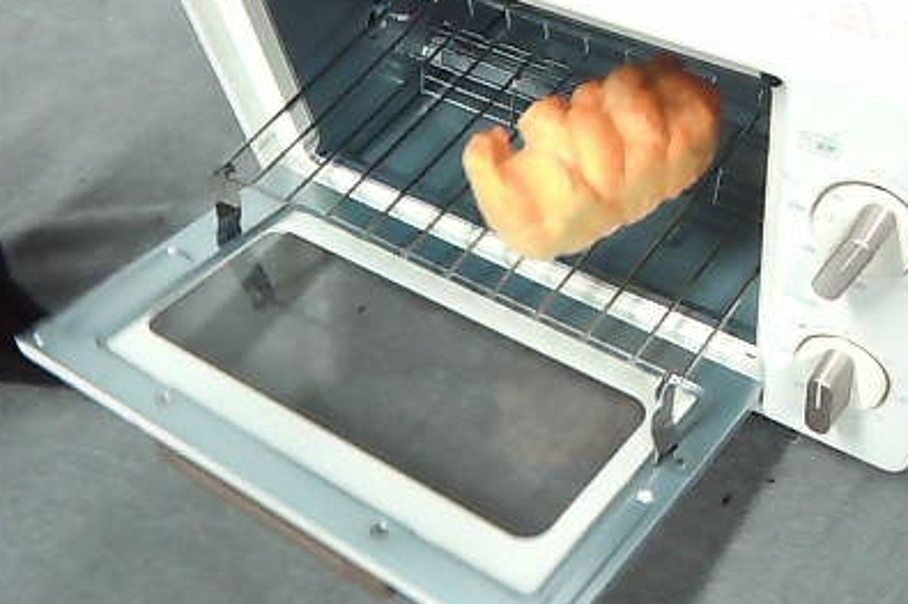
> What sign is the knob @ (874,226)'s horizontal offset from centre if rightward counts as positive, negative or positive?
(1) positive
(2) negative
1
> Scanning the photo from its right edge to its left, does the centre come before or after the knob?
(1) before
(2) after
2
